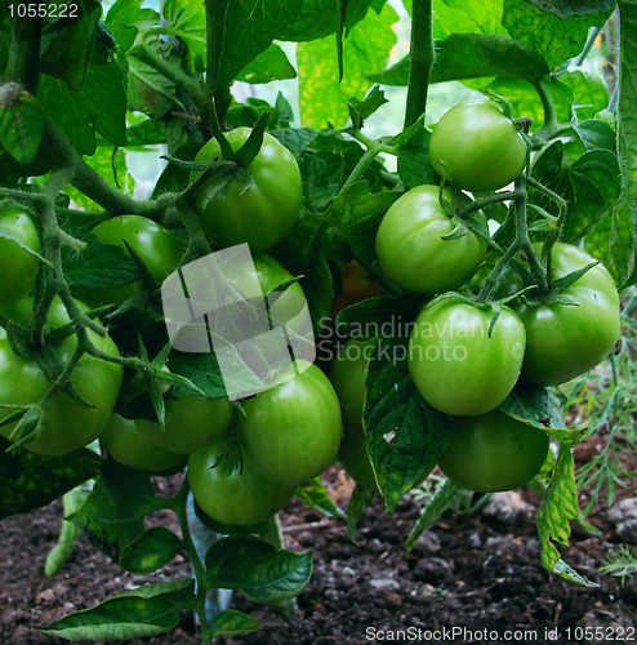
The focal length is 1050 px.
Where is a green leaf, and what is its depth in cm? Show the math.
Position in the image: (473, 61)
Opposite edges: (368, 76), (540, 54)
Apparent span = sqrt((540 - 368)^2 + (76 - 54)^2) = 173 px
Actual span: about 9.7 cm
Distance from the camera = focal length * actual span / apparent span = 1050 * 9.7 / 173 = 58.9 cm
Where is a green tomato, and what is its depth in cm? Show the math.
Position in the image: (569, 323)
Opposite edges: (549, 385), (589, 256)
Apparent span = sqrt((589 - 549)^2 + (385 - 256)^2) = 135 px
Actual span: about 6.4 cm
Distance from the camera = focal length * actual span / apparent span = 1050 * 6.4 / 135 = 49.8 cm
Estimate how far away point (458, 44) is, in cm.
57.8
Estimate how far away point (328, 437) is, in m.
0.52
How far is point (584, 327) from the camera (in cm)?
49.5
